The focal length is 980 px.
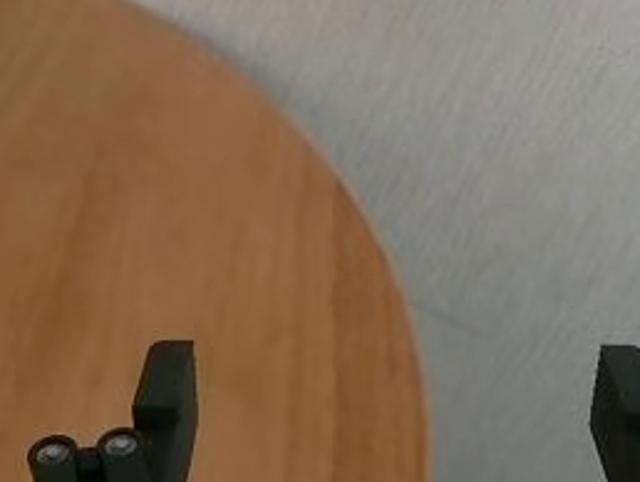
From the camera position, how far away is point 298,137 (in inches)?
20.34

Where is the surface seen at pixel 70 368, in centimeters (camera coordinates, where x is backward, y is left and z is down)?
(-34.3, 8.5, 4.3)

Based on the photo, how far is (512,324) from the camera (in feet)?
2.055

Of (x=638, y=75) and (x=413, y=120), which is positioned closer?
(x=638, y=75)

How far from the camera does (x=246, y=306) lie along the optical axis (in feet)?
1.305

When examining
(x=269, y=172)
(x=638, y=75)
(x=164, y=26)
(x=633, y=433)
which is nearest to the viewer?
(x=633, y=433)

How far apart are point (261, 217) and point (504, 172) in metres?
0.187

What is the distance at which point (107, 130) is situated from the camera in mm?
463

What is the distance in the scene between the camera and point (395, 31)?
54.8 cm

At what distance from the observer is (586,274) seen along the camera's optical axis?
0.595 m

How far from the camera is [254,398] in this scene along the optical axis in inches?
14.19

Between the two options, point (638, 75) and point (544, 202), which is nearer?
point (638, 75)

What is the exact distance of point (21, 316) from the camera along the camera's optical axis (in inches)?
13.92

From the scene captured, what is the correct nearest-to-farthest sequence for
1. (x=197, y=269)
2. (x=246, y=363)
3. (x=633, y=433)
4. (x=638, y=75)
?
(x=633, y=433) → (x=246, y=363) → (x=197, y=269) → (x=638, y=75)

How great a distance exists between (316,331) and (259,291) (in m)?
0.029

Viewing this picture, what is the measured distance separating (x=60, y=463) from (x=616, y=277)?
1.628ft

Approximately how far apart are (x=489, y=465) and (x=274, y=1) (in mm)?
348

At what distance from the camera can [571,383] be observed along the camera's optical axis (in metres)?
0.638

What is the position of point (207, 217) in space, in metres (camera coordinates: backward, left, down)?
(-0.435, 0.050, -0.011)

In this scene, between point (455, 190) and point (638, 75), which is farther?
point (455, 190)

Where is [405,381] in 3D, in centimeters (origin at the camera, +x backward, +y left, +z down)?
(-39.4, -3.4, 5.4)

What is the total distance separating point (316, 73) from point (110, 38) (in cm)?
12.2

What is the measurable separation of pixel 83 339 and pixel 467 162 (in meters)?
0.293
